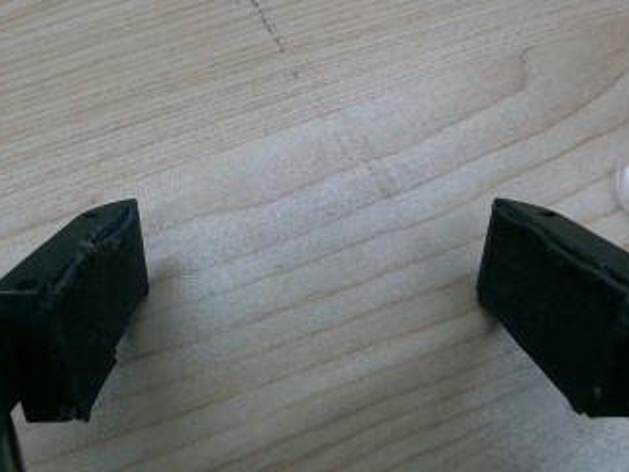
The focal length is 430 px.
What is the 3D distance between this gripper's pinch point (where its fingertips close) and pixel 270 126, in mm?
37

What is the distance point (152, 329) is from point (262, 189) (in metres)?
0.044

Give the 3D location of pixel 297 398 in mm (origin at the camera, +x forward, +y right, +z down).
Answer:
(91, -4, 35)

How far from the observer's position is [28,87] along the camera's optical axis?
12.0 cm

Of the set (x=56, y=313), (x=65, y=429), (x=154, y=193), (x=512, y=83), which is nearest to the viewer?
(x=56, y=313)

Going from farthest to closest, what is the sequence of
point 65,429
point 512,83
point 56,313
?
point 512,83
point 65,429
point 56,313

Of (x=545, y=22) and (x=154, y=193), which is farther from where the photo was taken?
(x=545, y=22)

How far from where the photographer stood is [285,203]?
0.110 meters

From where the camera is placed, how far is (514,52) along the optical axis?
139 mm

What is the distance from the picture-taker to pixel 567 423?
0.094 metres

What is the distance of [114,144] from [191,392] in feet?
0.229

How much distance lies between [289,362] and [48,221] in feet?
0.231

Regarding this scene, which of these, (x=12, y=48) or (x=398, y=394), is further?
(x=12, y=48)

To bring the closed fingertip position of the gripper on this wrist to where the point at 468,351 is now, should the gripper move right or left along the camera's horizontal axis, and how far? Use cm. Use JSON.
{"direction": "right", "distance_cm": 3.3}

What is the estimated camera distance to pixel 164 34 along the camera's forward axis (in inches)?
5.20

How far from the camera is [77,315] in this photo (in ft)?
0.213

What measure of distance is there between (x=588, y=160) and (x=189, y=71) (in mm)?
117

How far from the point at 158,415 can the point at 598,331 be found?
0.266 ft

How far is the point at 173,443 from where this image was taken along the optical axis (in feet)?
0.281

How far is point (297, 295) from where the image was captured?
3.97 inches

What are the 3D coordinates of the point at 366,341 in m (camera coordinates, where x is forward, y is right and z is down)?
(0.098, 0.012, 0.024)

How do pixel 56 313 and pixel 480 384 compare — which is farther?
pixel 480 384

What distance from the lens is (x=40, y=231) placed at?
102mm

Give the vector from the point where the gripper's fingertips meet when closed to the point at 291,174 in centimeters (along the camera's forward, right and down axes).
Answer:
(0.2, -0.8, -1.9)

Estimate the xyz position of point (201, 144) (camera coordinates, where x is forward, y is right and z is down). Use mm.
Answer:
(116, -31, -25)

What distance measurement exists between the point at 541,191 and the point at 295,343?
7.7 cm

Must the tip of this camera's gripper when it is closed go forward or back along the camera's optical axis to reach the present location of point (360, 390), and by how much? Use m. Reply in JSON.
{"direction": "back", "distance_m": 0.019}
